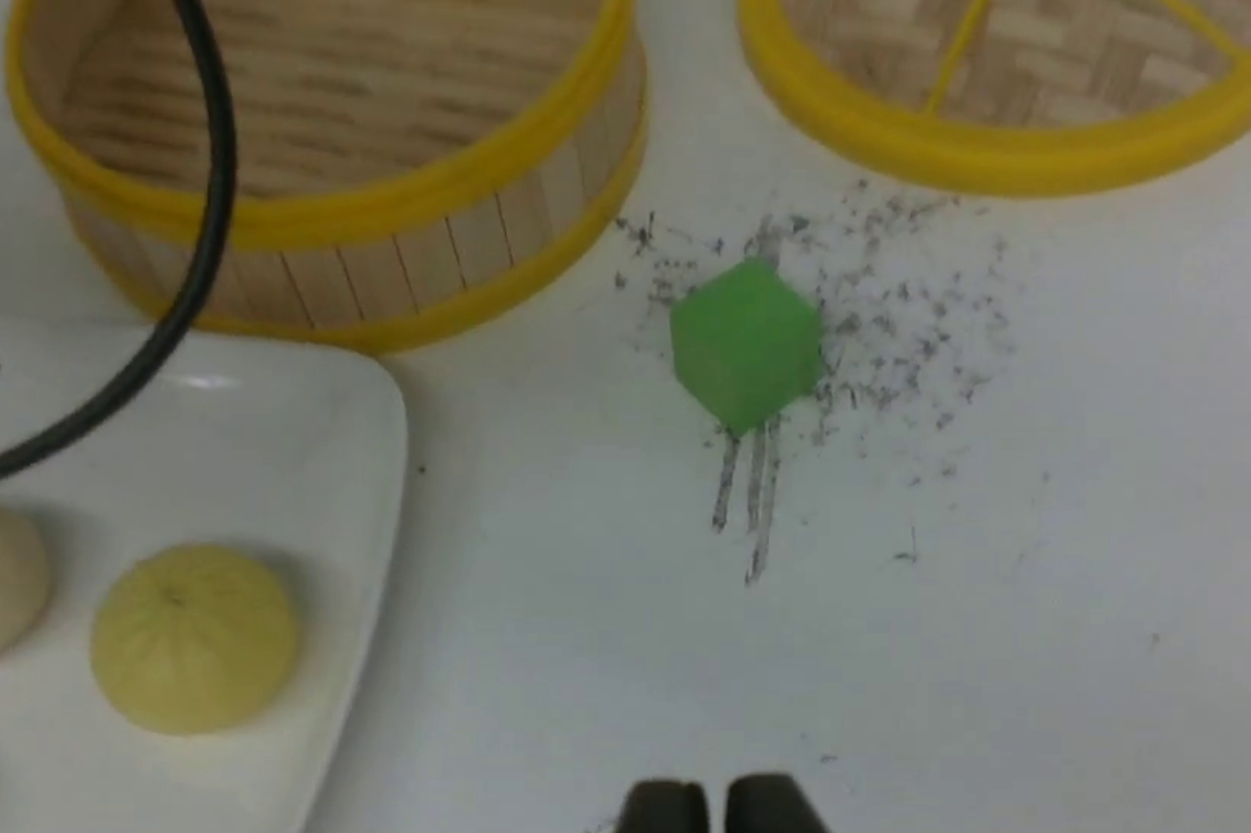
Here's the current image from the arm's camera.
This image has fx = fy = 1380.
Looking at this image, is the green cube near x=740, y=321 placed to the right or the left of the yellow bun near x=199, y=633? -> right
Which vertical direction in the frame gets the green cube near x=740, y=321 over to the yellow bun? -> down
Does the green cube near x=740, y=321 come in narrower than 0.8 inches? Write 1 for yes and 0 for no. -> 0
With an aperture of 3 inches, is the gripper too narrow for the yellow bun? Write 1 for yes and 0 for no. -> 0
